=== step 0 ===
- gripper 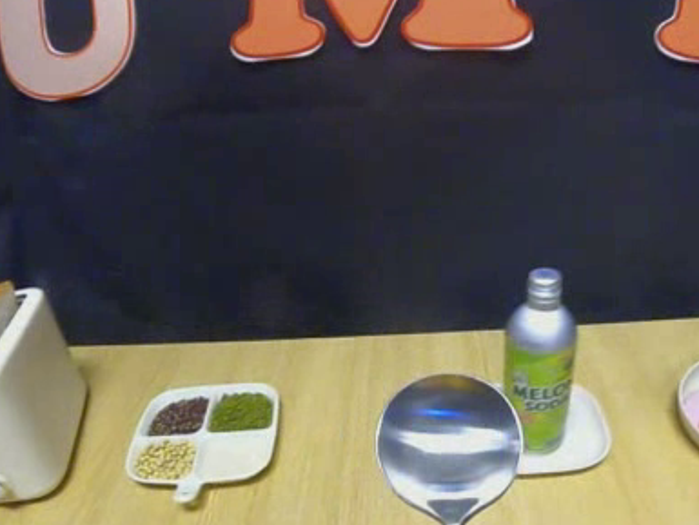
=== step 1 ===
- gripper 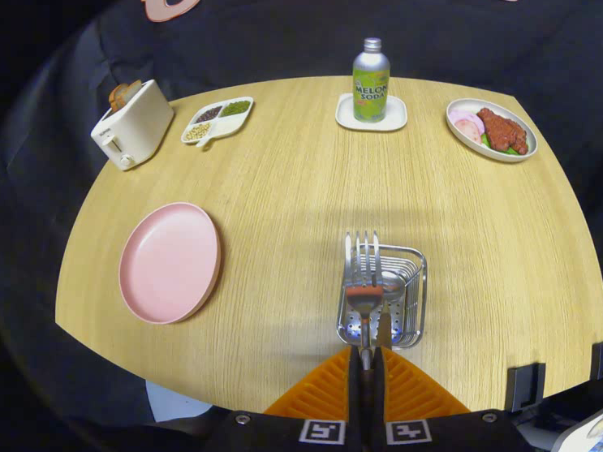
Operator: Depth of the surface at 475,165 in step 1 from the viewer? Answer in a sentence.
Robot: In camera coordinates, the surface at 475,165 in step 1 has a depth of 37.7 centimeters.
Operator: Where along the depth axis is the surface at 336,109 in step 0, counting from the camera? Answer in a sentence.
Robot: The surface at 336,109 in step 0 lies at roughly 73.3 centimeters from the camera.
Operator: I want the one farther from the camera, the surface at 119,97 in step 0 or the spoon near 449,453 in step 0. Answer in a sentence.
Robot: Comparing how far the surface at 119,97 in step 0 and the spoon near 449,453 in step 0 are from the camera, the farther is the surface at 119,97 in step 0.
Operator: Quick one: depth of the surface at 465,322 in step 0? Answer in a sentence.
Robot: Along the camera's viewing axis, the surface at 465,322 in step 0 is 84.4 centimeters out.
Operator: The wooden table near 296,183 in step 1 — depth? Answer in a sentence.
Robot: The photo places the wooden table near 296,183 in step 1 at a depth of 43.0 centimeters.
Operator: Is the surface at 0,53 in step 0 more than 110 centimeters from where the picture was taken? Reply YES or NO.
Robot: NO
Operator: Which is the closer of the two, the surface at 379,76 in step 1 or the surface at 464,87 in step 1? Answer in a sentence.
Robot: Measured from the camera, the closer of the surface at 379,76 in step 1 and the surface at 464,87 in step 1 is the surface at 379,76 in step 1.
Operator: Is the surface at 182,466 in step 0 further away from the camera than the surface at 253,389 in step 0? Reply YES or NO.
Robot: NO
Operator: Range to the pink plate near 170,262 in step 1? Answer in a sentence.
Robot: The camera is separated from the pink plate near 170,262 in step 1 by 39.8 centimeters.
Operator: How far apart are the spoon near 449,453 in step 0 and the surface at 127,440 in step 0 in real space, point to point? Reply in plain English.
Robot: Straight-line distance, the spoon near 449,453 in step 0 to the surface at 127,440 in step 0: 58.1 centimeters.
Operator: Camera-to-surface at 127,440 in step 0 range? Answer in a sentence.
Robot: The surface at 127,440 in step 0 appears at a camera distance of 62.0 centimeters.
